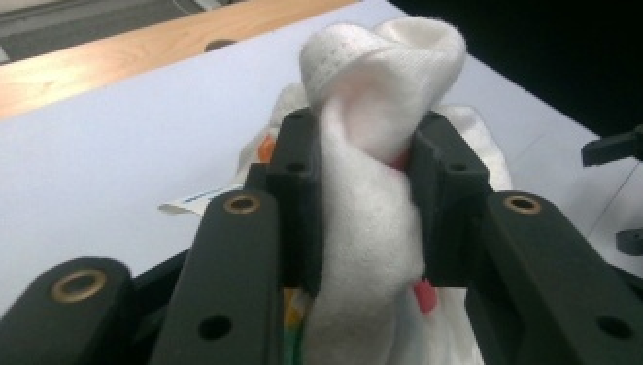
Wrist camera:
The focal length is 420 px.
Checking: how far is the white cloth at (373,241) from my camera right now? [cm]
roughly 8.9 cm
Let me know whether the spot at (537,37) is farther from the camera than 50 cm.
yes
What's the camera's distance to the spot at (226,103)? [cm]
roughly 39.7 cm
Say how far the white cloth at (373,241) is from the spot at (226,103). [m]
roughly 0.336 m
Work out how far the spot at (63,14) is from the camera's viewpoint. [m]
roughly 1.512 m
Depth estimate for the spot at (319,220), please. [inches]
roughly 3.6 in
